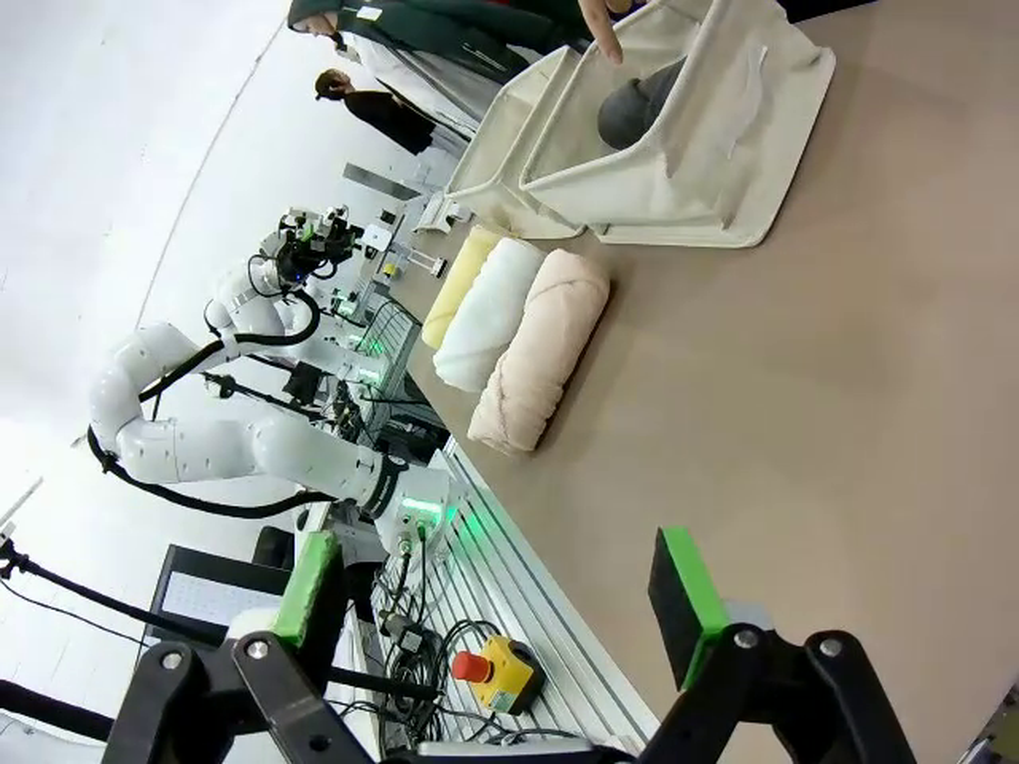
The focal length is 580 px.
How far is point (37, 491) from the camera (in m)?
3.10
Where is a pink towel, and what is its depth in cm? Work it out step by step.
Position in the image: (567, 295)
Endpoints: (495, 448), (585, 260)
Apparent size = sqrt((585 - 495)**2 + (448 - 260)**2) = 208 px
Actual size ~ 21.0 cm
Depth = focal length * actual size / apparent size = 580 * 21.0 / 208 = 58.6 cm
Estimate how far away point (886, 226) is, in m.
0.31
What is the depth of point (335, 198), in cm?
423.0
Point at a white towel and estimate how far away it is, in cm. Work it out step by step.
Position in the image: (483, 327)
Endpoints: (451, 384), (529, 243)
Apparent size = sqrt((529 - 451)**2 + (384 - 243)**2) = 161 px
Actual size ~ 21.0 cm
Depth = focal length * actual size / apparent size = 580 * 21.0 / 161 = 75.7 cm
